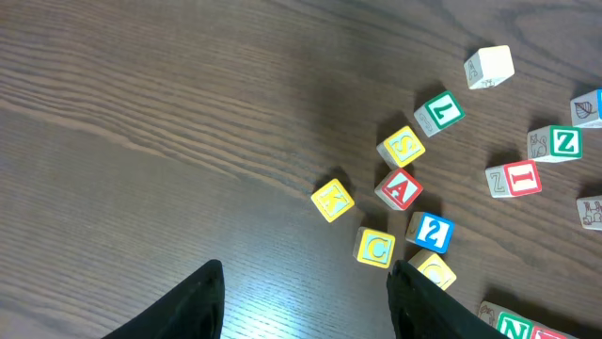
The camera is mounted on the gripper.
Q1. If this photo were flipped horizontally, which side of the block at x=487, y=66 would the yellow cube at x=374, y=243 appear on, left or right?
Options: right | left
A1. right

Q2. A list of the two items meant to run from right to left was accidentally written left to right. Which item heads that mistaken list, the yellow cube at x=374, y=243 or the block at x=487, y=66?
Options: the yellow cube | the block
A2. the yellow cube

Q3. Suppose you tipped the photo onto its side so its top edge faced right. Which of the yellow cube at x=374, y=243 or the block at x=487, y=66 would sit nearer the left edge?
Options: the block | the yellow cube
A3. the yellow cube

